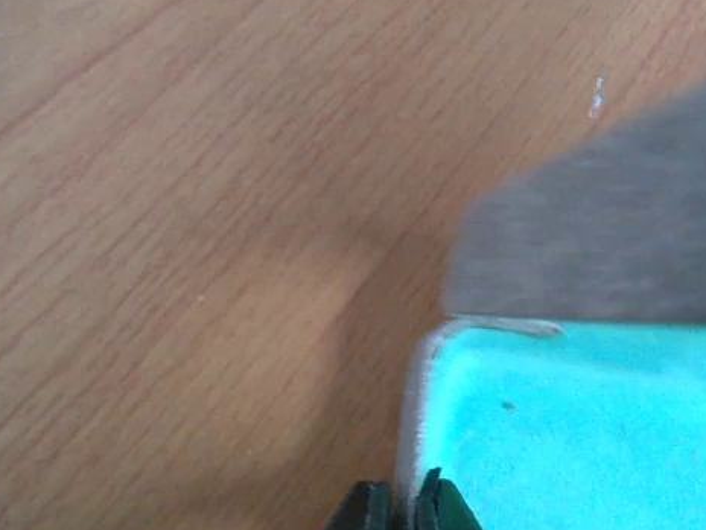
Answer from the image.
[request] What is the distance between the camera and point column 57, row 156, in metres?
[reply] approximately 0.100 meters
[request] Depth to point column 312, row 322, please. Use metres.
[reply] approximately 0.101 meters
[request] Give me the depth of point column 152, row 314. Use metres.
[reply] approximately 0.097 meters
